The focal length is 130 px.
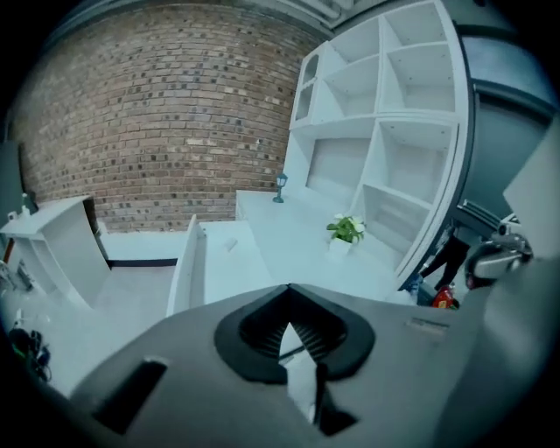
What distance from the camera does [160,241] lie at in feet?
2.988

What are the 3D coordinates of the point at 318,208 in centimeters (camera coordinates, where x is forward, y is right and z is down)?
(86.8, 24.4, -9.1)

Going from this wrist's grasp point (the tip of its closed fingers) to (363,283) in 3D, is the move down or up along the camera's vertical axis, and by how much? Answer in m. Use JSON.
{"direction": "down", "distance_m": 0.124}

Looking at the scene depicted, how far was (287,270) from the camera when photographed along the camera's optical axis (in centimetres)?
35.0

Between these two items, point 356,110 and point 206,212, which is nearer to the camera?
point 356,110

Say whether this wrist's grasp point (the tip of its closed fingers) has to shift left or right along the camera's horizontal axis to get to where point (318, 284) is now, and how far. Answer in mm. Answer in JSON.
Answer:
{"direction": "right", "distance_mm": 84}

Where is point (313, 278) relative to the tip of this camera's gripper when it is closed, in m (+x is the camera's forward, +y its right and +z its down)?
(0.226, 0.076, 0.100)

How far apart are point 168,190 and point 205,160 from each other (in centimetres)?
37.2

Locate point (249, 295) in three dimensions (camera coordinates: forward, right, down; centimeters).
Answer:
(8.8, -2.4, 5.4)

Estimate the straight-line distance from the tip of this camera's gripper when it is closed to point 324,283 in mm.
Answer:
261

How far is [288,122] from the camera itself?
970 millimetres

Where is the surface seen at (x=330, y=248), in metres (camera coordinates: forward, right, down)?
(0.423, 0.159, 0.087)

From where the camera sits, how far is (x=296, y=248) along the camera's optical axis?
17.61 inches

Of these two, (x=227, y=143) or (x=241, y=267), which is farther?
(x=227, y=143)

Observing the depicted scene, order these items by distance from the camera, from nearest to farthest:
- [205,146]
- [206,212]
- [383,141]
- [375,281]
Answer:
[375,281], [383,141], [205,146], [206,212]

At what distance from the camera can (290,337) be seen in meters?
0.222

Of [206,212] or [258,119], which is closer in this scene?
[258,119]

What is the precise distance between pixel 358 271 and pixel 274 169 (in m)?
1.025

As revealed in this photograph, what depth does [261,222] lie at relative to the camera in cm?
56.7

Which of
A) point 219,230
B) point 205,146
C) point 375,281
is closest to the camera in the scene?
point 375,281

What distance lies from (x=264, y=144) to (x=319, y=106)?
1.718 ft

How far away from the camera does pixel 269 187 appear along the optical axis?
118.5 cm

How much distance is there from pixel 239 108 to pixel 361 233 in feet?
3.661

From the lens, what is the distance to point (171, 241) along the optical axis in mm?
958

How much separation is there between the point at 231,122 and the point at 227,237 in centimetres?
83.9

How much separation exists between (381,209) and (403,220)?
13.2 cm

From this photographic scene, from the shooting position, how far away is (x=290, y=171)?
1050 mm
